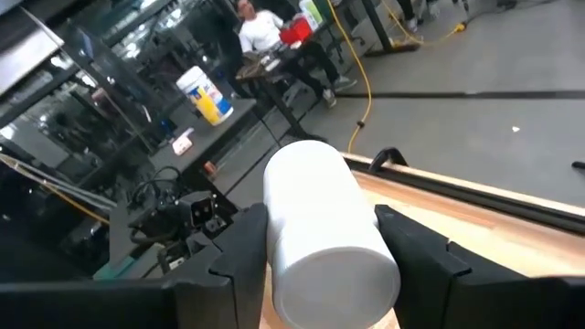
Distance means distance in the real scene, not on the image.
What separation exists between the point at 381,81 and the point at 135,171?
282.2 cm

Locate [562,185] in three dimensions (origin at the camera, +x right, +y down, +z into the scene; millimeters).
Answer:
(1153, 96, 1266)

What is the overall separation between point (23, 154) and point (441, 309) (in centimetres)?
387.7

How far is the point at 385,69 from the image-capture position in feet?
9.942

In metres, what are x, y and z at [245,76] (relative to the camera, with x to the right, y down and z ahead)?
(-0.469, -0.778, 2.596)

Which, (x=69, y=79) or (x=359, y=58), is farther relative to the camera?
(x=359, y=58)

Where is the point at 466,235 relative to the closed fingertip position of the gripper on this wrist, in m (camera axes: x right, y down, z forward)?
(0.251, 0.092, 0.345)

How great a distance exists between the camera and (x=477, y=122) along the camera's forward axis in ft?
5.899

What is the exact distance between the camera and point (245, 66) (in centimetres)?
279.7

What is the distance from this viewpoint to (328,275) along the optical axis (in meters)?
0.072

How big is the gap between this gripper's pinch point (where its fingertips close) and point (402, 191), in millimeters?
524

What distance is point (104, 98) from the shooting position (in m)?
3.028

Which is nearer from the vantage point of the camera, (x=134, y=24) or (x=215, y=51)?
(x=134, y=24)

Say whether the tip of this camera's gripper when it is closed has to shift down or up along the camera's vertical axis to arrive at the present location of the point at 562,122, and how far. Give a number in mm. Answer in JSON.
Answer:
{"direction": "up", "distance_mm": 227}

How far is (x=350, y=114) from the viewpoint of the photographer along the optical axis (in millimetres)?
2777

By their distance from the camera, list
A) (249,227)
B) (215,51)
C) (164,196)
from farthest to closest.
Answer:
1. (215,51)
2. (164,196)
3. (249,227)

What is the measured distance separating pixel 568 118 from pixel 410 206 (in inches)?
59.38

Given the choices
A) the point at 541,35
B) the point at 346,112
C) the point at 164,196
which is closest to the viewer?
the point at 164,196

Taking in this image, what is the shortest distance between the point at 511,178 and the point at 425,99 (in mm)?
1033

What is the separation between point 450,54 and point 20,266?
3957 millimetres

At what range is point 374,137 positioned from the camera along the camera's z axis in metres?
2.300

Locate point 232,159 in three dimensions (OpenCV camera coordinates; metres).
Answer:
(-0.786, -0.056, 3.515)

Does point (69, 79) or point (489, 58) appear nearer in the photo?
point (489, 58)

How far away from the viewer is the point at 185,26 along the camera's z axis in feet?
10.420

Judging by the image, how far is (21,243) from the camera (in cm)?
265.3

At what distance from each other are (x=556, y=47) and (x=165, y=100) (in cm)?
343.0

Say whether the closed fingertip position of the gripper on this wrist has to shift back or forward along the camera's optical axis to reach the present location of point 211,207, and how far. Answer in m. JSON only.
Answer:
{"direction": "forward", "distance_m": 0.387}
